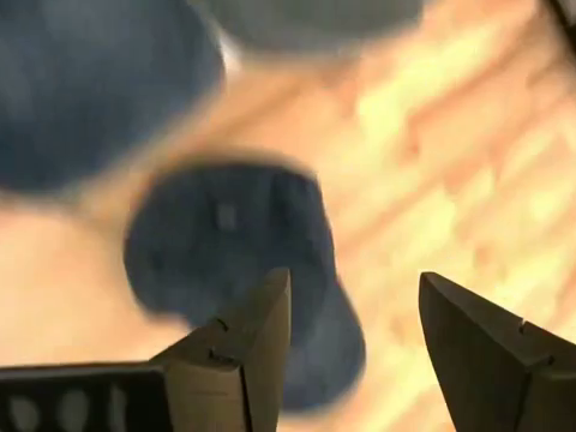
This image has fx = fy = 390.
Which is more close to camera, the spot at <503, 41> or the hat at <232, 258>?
the hat at <232, 258>
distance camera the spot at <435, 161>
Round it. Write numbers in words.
twenty inches
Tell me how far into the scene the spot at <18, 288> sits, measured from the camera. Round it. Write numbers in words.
fourteen inches
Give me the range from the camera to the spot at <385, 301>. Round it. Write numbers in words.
eighteen inches
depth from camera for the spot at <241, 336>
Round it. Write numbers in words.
three inches
